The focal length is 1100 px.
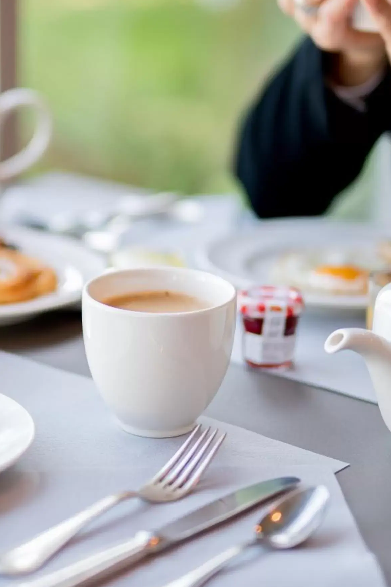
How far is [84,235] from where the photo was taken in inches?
47.5

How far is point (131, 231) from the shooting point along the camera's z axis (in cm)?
124

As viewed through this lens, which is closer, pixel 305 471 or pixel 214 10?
pixel 305 471

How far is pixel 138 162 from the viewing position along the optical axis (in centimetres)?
498

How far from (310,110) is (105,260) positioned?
33 cm

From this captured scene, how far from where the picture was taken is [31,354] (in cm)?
89

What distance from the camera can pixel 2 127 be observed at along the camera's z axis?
5.88 ft

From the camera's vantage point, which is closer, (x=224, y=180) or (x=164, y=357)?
(x=164, y=357)

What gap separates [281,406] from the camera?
0.81m

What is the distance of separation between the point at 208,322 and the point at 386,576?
0.20 metres

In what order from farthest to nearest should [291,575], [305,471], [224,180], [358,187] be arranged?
[224,180]
[358,187]
[305,471]
[291,575]

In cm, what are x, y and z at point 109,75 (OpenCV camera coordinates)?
(-42, -105, 528)

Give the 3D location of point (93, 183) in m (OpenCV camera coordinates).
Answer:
(-0.14, -0.15, 1.48)

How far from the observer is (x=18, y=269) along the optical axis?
0.99 metres

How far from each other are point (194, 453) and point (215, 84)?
188 inches

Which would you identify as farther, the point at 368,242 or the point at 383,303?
the point at 368,242

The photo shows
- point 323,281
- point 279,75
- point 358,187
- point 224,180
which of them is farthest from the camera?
point 224,180

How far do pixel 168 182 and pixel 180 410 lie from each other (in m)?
4.33

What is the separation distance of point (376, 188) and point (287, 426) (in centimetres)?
190

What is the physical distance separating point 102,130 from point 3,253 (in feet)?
13.3

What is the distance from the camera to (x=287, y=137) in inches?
51.6

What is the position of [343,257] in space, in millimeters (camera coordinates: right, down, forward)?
(149, -36, 1110)

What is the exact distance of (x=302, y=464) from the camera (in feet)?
2.31
